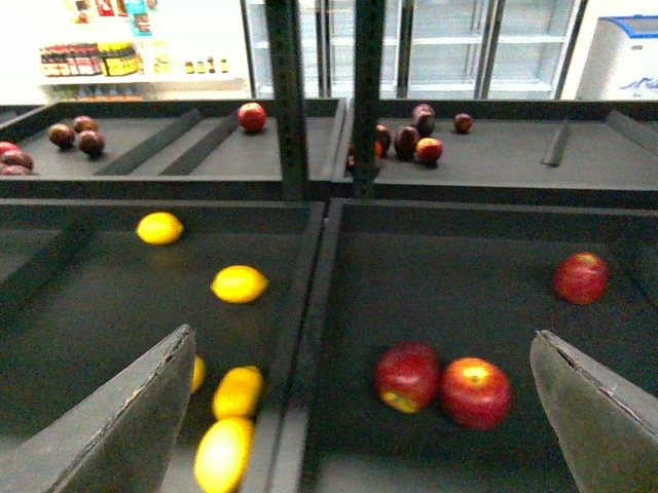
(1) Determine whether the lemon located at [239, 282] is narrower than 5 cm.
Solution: no
